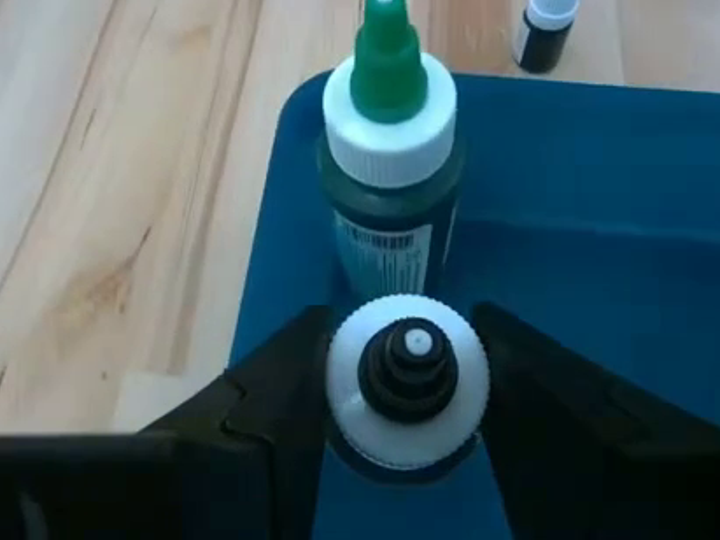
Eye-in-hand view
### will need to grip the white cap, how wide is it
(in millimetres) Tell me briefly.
25 millimeters, roughly.

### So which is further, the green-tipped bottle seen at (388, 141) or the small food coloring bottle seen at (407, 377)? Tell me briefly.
The green-tipped bottle, it's more distant.

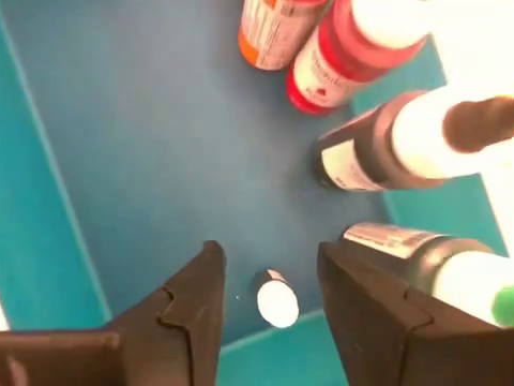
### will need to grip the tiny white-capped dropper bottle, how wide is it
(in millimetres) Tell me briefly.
18 millimeters, roughly.

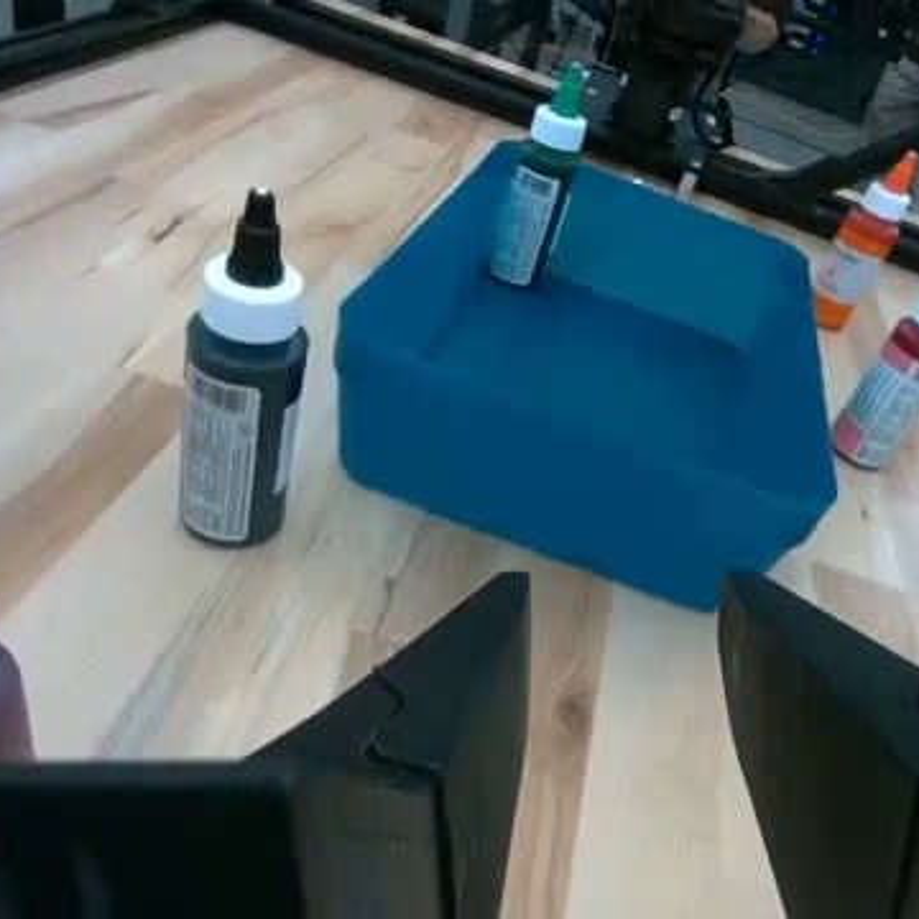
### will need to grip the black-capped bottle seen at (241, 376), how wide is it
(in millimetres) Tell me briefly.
34 millimeters, roughly.

